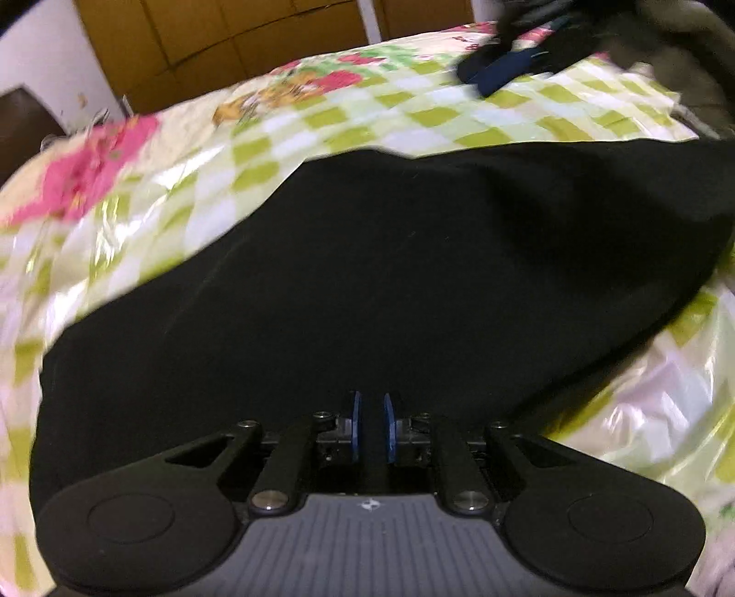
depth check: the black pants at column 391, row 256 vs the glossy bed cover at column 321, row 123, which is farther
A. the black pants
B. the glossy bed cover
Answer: B
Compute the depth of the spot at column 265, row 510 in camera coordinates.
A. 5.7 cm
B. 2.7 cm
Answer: A
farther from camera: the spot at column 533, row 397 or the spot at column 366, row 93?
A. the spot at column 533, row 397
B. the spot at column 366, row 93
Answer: B
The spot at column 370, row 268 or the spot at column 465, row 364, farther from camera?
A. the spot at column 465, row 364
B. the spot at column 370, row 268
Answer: B
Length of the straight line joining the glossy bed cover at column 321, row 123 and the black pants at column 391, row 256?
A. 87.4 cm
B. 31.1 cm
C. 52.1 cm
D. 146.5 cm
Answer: B
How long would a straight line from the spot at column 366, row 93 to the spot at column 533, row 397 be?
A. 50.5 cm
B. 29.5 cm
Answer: A
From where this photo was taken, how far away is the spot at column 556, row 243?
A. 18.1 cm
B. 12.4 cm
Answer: A
